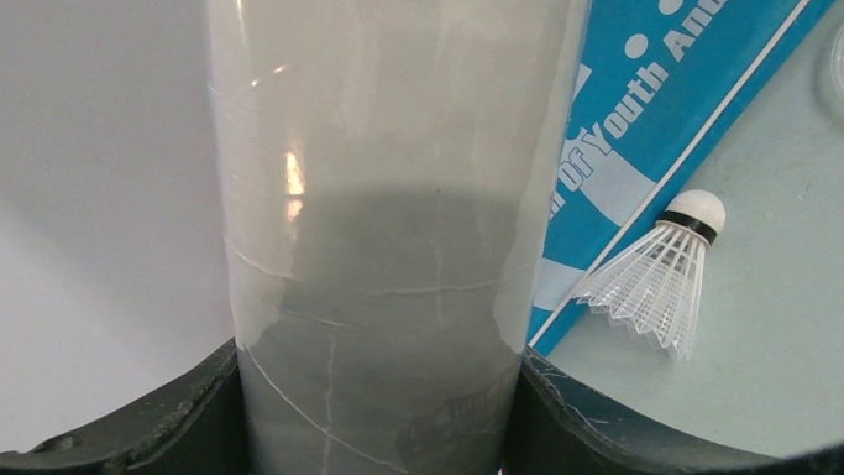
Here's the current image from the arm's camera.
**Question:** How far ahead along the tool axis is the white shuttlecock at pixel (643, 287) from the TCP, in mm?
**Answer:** 71mm.

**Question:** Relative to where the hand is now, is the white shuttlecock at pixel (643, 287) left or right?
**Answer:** Hmm, right.

